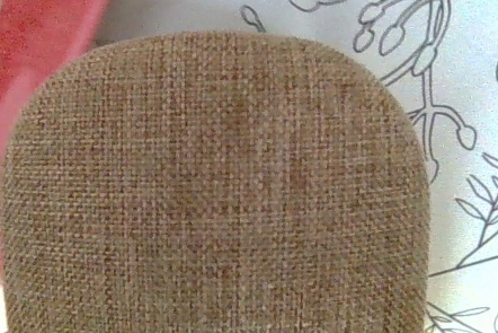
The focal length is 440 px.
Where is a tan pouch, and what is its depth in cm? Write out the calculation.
Location: (215, 243)
Edges: (2, 238), (427, 238)
Apparent size = 427 - 2 = 425 px
Real size ≈ 6.2 cm
Depth = focal length * real size / apparent size = 440 * 6.2 / 425 = 6.4 cm
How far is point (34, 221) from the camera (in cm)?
6.1
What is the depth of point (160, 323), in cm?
6.2
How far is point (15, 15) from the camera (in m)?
0.079
